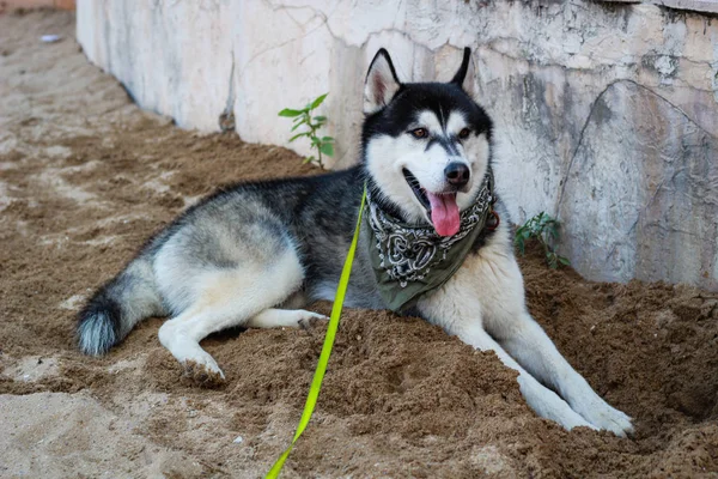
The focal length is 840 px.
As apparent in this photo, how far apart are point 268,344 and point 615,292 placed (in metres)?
1.73

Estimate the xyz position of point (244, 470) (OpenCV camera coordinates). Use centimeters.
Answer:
(-39, 80, 292)

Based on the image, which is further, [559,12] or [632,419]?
[559,12]

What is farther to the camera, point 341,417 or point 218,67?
point 218,67

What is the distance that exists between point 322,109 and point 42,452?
142 inches

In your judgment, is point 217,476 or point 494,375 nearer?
point 217,476

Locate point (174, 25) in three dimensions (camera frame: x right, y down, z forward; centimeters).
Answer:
(-169, -195, 769)

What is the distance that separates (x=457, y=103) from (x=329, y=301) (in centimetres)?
128

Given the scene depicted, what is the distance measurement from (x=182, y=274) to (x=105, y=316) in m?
0.44

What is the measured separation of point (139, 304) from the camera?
4312mm

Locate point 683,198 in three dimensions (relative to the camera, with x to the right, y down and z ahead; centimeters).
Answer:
(151, -19, 391)

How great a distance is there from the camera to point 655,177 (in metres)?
4.03

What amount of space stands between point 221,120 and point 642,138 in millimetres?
4119

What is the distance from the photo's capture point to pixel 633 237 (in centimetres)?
419

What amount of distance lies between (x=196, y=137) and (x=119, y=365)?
382cm

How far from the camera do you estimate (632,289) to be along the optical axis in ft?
13.5

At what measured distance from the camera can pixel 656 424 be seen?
336 centimetres

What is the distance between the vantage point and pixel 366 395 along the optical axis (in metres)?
3.36

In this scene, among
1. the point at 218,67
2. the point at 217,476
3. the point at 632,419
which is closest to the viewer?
the point at 217,476

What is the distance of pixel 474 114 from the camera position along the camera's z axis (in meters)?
3.87

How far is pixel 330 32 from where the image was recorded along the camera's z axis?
5871 mm

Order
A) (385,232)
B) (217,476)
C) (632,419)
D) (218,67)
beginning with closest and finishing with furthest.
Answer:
(217,476), (632,419), (385,232), (218,67)

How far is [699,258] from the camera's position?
12.8ft
